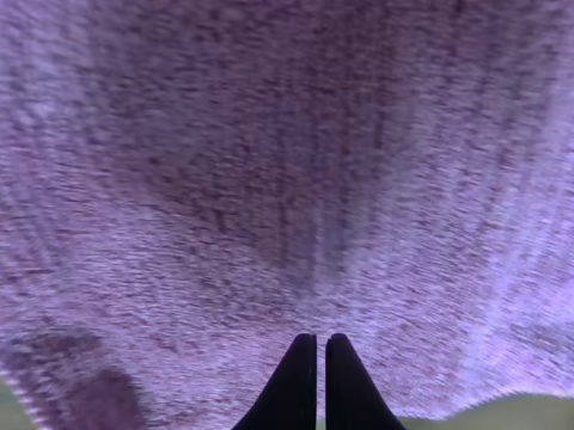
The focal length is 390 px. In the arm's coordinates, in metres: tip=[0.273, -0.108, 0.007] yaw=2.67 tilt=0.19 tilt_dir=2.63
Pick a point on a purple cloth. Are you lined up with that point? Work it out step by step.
Purple cloth: at (242, 172)
Going straight down, the gripper lands at: (304, 310)
Error right in the picture: about -0.014 m
Error up in the picture: about 0.042 m
Picture right, in the arm's axes = (cos(yaw), sin(yaw)) = (cos(2.67), sin(2.67)) = (-0.891, 0.454)
Picture up, in the arm's axes = (-sin(yaw), cos(yaw)) = (-0.454, -0.891)
Move = error right * picture right + error up * picture up = -0.014 * (-0.891, 0.454) + 0.042 * (-0.454, -0.891) = (-0.007, -0.044) m
Target = tip + move = (0.273, -0.108) + (-0.007, -0.044) = (0.266, -0.152) m
Length of the move = sqrt((-0.007)^2 + (-0.044)^2) = 0.045 m
Lined up (within 0.02 m)? 0.045 >= 0.02, so no
